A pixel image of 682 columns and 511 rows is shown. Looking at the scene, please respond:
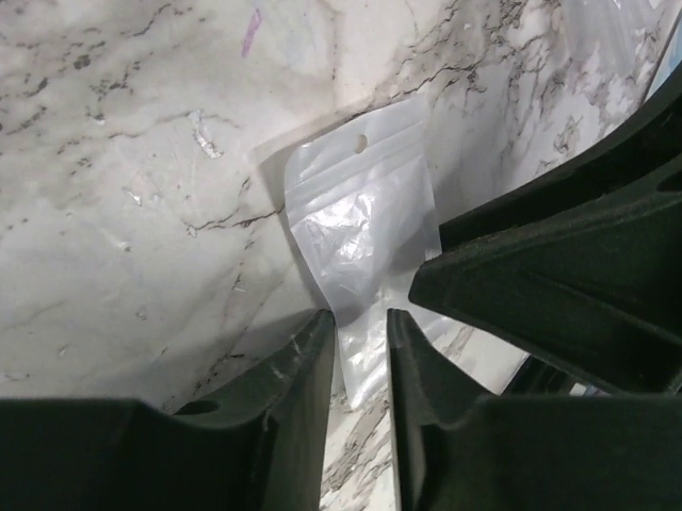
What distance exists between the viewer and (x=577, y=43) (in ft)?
0.740

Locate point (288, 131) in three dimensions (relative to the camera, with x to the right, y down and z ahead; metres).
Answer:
(-0.014, -0.033, 0.126)

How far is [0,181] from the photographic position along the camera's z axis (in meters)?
0.089

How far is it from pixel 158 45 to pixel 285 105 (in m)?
0.034

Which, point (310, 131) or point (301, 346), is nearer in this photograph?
point (301, 346)

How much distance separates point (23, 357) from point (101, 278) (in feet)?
0.068

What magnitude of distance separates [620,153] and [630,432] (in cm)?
14.1

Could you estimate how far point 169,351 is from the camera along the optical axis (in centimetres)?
12.0

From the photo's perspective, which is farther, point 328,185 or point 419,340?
point 328,185

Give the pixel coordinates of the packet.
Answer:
(360, 218)

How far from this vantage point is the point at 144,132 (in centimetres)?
10.3

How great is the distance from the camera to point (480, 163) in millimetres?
193

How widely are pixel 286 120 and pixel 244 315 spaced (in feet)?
0.179

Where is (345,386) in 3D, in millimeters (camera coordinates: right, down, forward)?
(2, 48, 169)

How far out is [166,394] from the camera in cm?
12.2

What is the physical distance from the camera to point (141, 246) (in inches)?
4.27

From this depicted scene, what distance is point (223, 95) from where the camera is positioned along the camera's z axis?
0.368 ft
